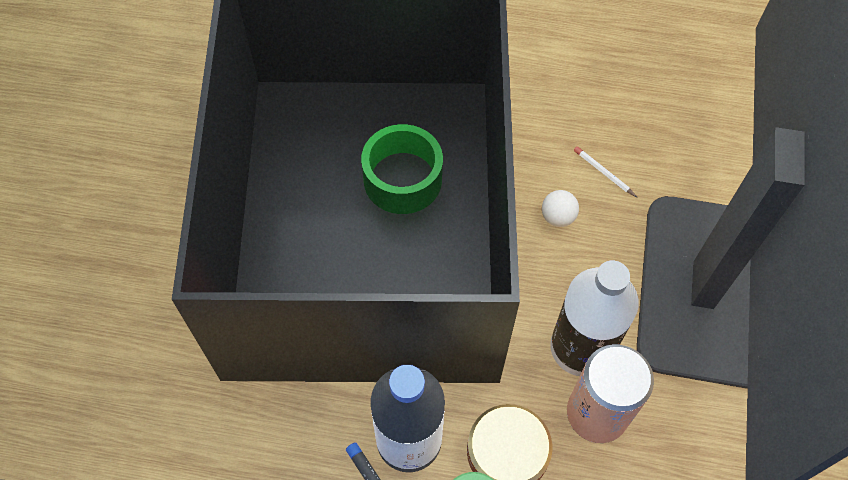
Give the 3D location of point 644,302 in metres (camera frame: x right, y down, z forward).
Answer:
(0.245, 0.069, 1.023)

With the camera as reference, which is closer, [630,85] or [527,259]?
[527,259]

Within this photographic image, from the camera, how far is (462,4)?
1036mm

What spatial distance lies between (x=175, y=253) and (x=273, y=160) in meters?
0.16

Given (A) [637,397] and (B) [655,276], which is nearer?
(A) [637,397]

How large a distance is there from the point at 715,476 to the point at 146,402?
1.964 feet

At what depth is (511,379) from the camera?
3.255 feet

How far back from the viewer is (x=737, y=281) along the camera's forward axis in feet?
3.40

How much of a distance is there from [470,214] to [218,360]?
338 mm

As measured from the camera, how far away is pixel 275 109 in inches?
45.17

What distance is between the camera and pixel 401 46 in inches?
43.40

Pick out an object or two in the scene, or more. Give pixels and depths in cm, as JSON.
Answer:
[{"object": "bottle", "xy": [408, 418], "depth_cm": 81.5}]

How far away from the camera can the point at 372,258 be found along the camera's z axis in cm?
105.4

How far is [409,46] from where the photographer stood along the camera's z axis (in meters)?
1.10

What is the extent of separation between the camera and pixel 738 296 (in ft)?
3.37

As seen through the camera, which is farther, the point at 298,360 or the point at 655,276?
the point at 655,276

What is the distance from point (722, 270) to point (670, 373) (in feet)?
0.42

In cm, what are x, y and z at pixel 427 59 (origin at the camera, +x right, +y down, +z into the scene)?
(0.4, -22.0, 112.4)
